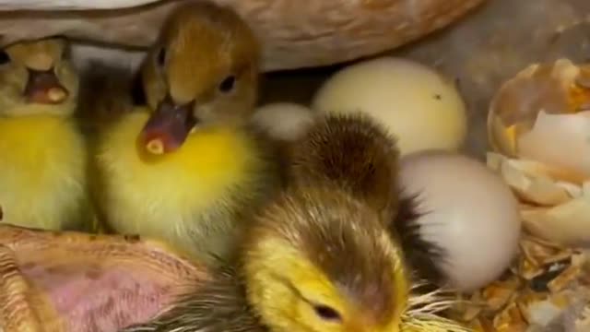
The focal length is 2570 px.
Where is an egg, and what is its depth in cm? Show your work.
Position in the image: (400, 101)
Opposite edges: (328, 79), (466, 124)
Span in the image = sqrt((466 - 328)^2 + (124 - 79)^2) = 145 px
Actual span ≈ 5.4 cm
Depth = focal length * actual span / span in the image = 2570 * 5.4 / 145 = 95.7 cm
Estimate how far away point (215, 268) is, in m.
0.851
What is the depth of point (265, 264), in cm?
78.3
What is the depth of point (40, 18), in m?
0.898
